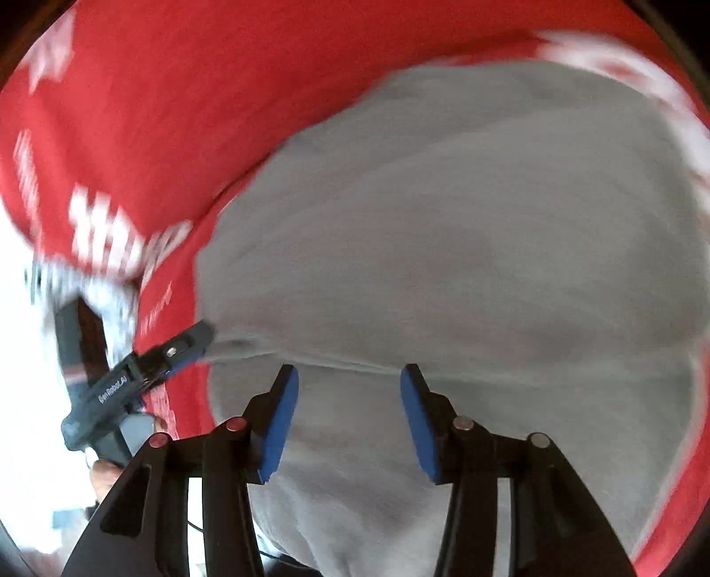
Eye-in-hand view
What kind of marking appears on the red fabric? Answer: The red fabric bears white printed markings that resemble lettering.
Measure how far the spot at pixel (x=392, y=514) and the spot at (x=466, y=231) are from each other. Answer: about 163 mm
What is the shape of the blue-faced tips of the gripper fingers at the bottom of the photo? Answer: The tips are wedge-shaped, tapering towards a narrow upper end.
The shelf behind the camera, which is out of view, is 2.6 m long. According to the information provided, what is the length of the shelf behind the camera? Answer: The shelf behind the camera is stated to be 2.6 m long.
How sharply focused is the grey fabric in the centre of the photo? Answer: Soft and slightly blurred.
